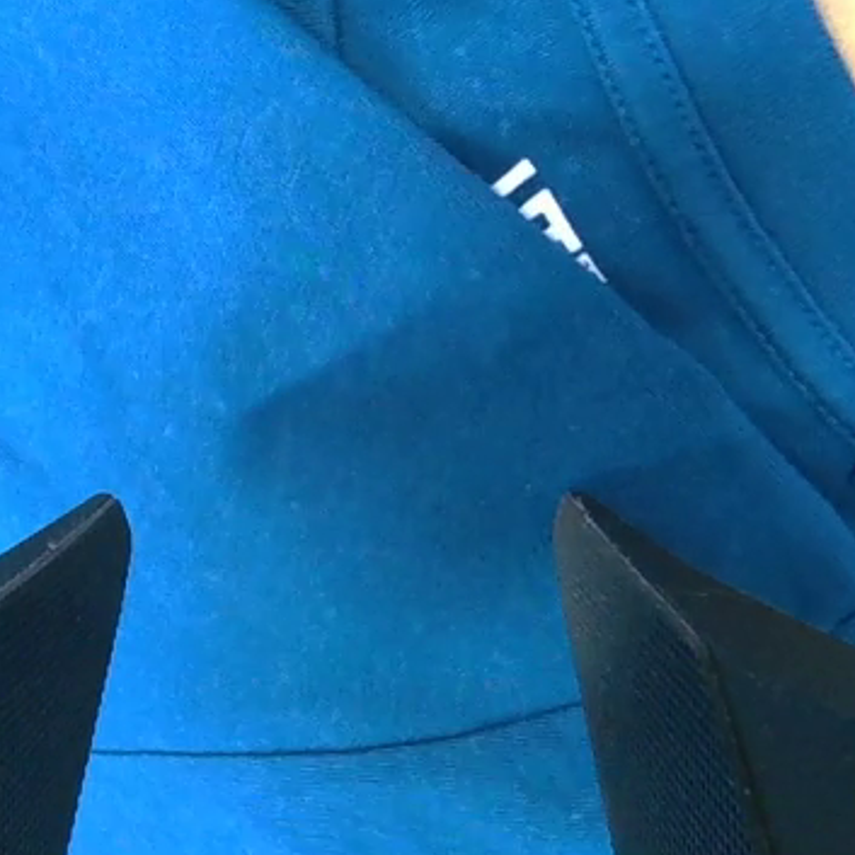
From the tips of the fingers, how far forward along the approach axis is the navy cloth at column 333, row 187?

~3.4 cm

